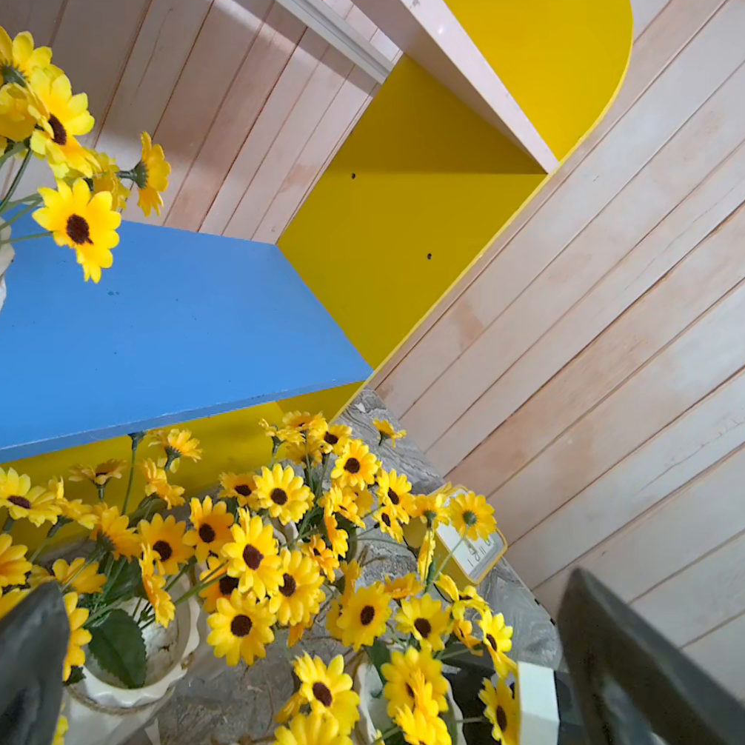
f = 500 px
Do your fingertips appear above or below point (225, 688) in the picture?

The fingertips appear above point (225, 688) in the picture.

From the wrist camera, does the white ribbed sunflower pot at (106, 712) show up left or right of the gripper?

Left, I think.

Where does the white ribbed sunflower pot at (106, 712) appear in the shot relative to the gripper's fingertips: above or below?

In the shot, the white ribbed sunflower pot at (106, 712) is below the gripper's fingertips.

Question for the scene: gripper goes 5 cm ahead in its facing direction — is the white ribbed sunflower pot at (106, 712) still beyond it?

Yes.

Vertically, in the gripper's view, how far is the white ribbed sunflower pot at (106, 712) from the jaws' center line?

Should be 19.9 cm down.

